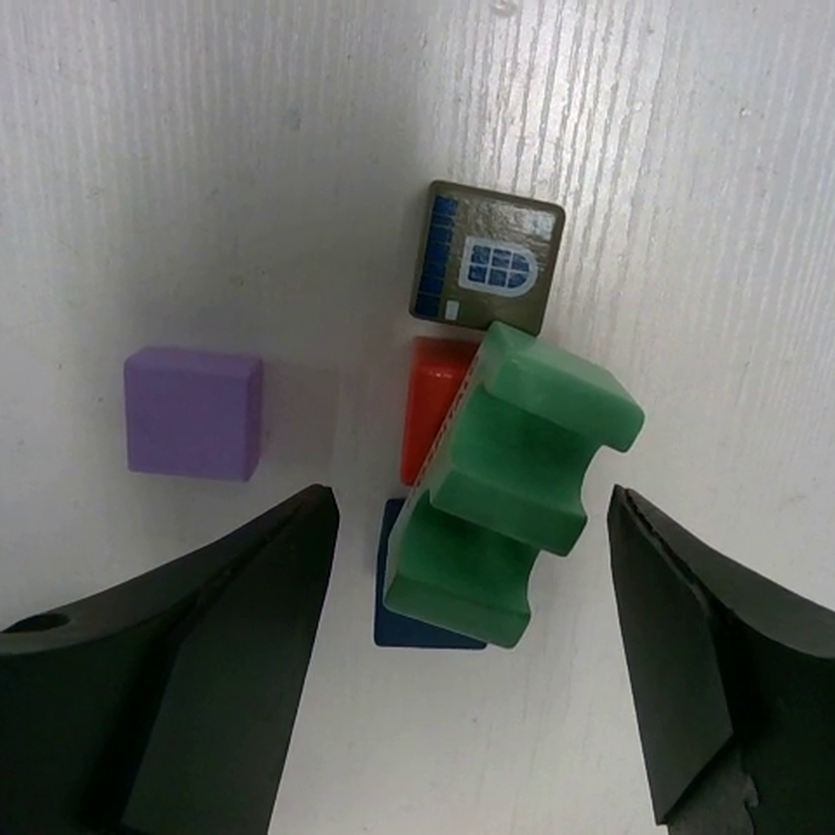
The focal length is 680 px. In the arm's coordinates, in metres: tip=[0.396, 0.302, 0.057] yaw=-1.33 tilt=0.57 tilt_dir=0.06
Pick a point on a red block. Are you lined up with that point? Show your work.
Red block: pixel (435, 409)
Where the gripper would land: (470, 503)
Offset right in the image ≈ -0.007 m
Offset up in the image ≈ 0.017 m
Image right, in the arm's axes = (cos(yaw), sin(yaw)) = (cos(-1.33), sin(-1.33)) = (0.238, -0.971)
Image up, in the arm's axes = (-sin(yaw), cos(yaw)) = (0.971, 0.238)
Move = offset right × image right + offset up × image up = -0.007 × (0.238, -0.971) + 0.017 × (0.971, 0.238) = (0.015, 0.011) m
Target = tip + move = (0.396, 0.302) + (0.015, 0.011) = (0.411, 0.313) m
Distance to move = √(0.015² + 0.011²) = 0.019 m
Lined up (within 0.02 m)? 0.019 < 0.02, so yes
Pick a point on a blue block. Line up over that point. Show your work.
Blue block: pixel (397, 630)
Where the gripper would land: (470, 503)
Offset right in the image ≈ -0.018 m
Offset up in the image ≈ -0.042 m
Image right, in the arm's axes = (cos(yaw), sin(yaw)) = (cos(-1.33), sin(-1.33)) = (0.238, -0.971)
Image up, in the arm's axes = (-sin(yaw), cos(yaw)) = (0.971, 0.238)
Move = offset right × image right + offset up × image up = -0.018 × (0.238, -0.971) + (-0.042) × (0.971, 0.238) = (-0.045, 0.007) m
Target = tip + move = (0.396, 0.302) + (-0.045, 0.007) = (0.351, 0.309) m
Distance to move = √((-0.045)² + 0.007²) = 0.046 m
Lined up to begin with (within 0.02 m)? 0.046 ≥ 0.02, so no
